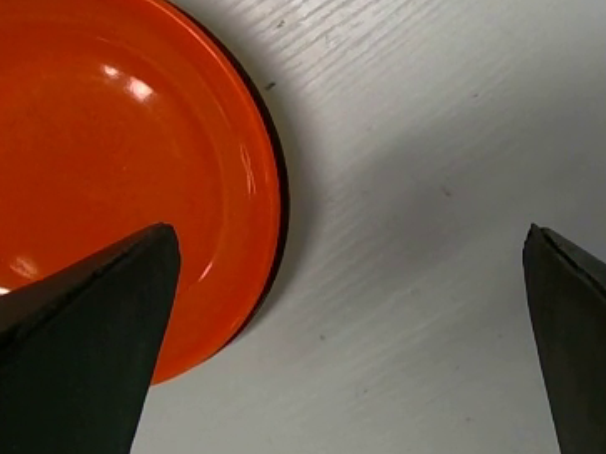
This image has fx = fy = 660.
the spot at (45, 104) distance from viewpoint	23.8 cm
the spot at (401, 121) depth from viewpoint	22.9 cm
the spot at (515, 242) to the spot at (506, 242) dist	0.3 cm
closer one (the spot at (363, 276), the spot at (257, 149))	the spot at (257, 149)
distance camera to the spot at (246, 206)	22.6 cm
